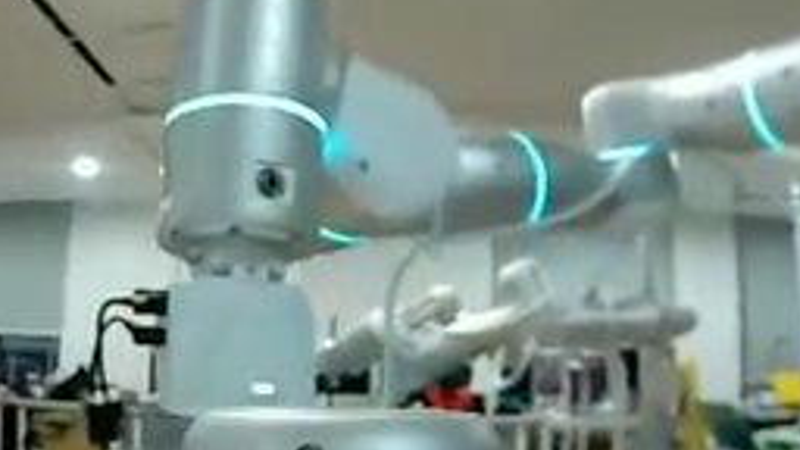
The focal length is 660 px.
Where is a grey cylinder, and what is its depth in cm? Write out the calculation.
Location: (260, 64)
Endpoints: (172, 99), (327, 119)
Span in pixels = sqrt((327 - 172)^2 + (119 - 99)^2) = 156 px
Physical span ≈ 9.2 cm
Distance from the camera = focal length * physical span / span in pixels = 660 * 9.2 / 156 = 38.9 cm
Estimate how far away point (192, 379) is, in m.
0.34
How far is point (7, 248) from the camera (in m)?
5.07
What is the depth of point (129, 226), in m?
5.13
